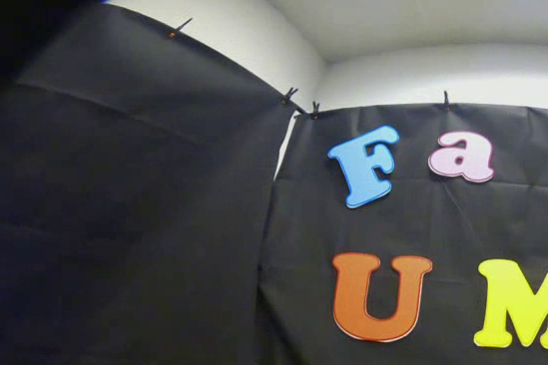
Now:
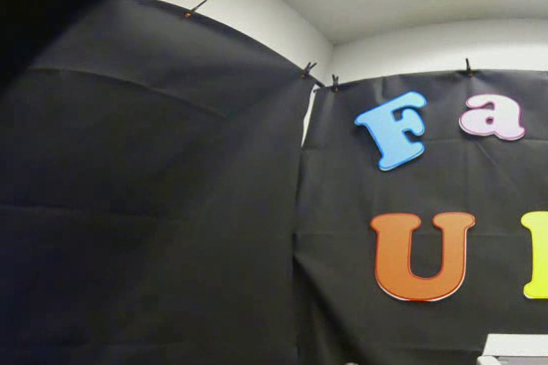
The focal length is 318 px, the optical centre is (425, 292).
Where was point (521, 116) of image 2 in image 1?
[492, 156]
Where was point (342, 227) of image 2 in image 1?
[307, 262]
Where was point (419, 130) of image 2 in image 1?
[389, 167]
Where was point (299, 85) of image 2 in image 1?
[279, 111]
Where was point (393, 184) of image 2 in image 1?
[358, 223]
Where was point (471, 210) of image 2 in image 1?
[430, 255]
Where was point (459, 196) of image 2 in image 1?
[420, 240]
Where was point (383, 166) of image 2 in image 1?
[350, 203]
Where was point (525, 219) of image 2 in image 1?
[483, 267]
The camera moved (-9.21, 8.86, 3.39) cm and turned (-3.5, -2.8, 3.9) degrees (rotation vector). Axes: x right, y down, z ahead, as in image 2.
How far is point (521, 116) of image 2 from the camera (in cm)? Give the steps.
Match in image 1: (492, 156)
Lens distortion: too large to triangulate
Estimated depth ≈ 92.8 cm
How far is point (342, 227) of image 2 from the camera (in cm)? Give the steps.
Match in image 1: (307, 262)
Lens distortion: too large to triangulate
Estimated depth ≈ 100.2 cm
